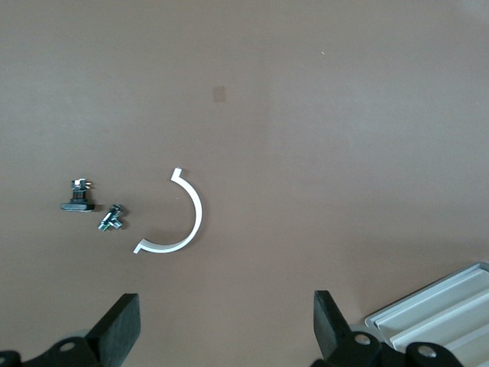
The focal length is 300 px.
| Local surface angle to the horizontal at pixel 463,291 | 20 degrees |
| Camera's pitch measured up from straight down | 7 degrees |
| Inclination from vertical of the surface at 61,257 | 90 degrees |
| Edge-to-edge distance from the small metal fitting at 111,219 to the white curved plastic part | 4.8 cm |
